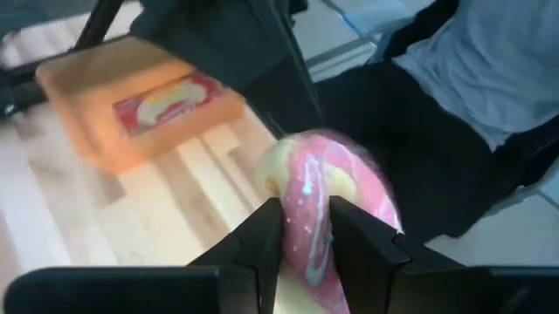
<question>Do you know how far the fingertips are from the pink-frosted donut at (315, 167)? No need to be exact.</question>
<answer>17 millimeters</answer>
